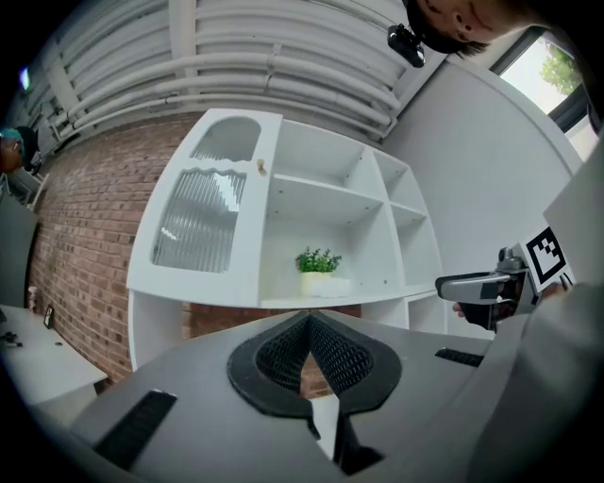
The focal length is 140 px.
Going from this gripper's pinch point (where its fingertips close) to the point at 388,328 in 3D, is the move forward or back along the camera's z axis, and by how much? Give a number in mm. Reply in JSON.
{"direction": "back", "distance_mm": 42}

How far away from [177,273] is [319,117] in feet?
4.54

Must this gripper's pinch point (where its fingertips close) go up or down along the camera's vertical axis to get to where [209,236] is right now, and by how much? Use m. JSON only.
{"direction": "up", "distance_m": 0.061}

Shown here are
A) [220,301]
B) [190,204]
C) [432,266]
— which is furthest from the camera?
[432,266]

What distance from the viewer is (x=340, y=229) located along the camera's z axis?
25.68 inches

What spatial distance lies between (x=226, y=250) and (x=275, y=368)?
0.25 m

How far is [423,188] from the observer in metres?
0.84

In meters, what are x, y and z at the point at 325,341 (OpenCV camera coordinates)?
(0.013, 0.066, 0.081)

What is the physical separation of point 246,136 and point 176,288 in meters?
0.45

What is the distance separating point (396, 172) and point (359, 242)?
482 millimetres

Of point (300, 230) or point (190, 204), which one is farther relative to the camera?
point (300, 230)

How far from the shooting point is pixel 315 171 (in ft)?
2.33

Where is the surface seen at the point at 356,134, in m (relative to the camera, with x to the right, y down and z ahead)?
(0.477, -1.003, 1.133)

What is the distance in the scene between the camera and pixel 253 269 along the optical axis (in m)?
0.26

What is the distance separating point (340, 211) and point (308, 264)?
231 mm

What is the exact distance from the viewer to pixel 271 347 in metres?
0.06

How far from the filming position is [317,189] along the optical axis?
405 mm

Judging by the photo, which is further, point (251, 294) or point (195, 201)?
point (195, 201)

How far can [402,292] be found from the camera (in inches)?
14.10

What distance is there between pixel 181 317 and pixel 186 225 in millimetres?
434

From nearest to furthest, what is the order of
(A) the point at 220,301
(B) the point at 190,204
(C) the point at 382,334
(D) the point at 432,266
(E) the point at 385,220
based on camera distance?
(C) the point at 382,334 → (A) the point at 220,301 → (B) the point at 190,204 → (E) the point at 385,220 → (D) the point at 432,266

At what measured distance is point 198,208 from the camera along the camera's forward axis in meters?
0.27

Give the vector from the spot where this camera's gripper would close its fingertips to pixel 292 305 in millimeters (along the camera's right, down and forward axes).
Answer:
(-35, 77, 162)

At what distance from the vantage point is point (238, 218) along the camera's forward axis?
280 mm

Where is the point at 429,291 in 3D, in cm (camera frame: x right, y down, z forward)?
(43.8, 18.0, 39.7)

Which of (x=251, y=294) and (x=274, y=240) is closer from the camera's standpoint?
(x=251, y=294)

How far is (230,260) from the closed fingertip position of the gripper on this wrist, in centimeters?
20.6
